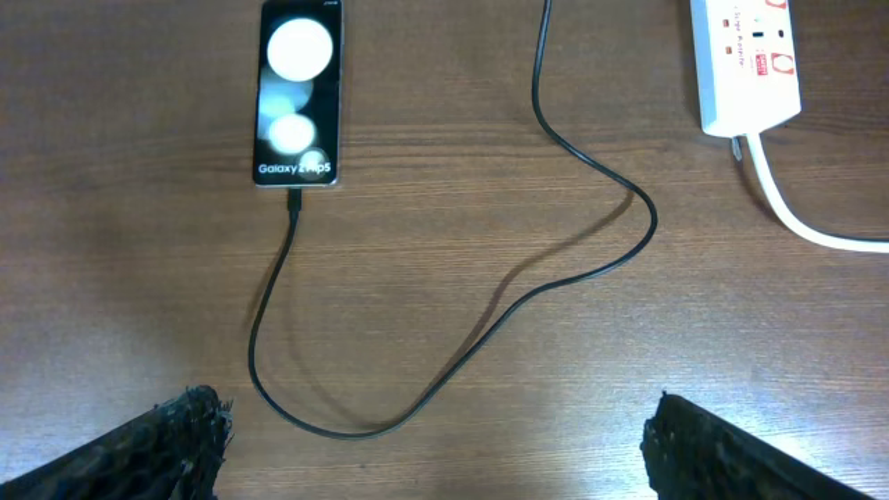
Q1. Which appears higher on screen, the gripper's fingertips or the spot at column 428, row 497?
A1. the gripper's fingertips

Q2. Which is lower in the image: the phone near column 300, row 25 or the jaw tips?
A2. the jaw tips

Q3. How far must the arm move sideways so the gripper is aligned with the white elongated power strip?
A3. 23.2 cm right

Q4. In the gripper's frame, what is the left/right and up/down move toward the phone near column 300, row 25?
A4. 12.3 cm left, then 8.6 cm up

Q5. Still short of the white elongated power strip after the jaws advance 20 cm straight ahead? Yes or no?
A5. yes

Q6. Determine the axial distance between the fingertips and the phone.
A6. 35.7 cm

